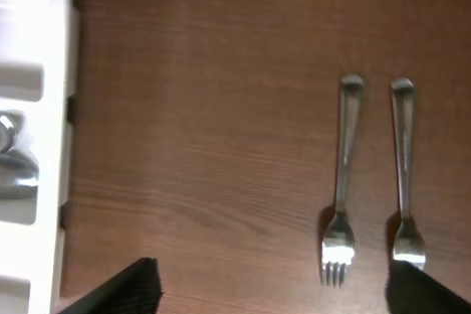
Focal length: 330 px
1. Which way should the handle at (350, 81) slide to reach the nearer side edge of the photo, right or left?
Right
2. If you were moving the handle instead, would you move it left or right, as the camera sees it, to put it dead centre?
Left
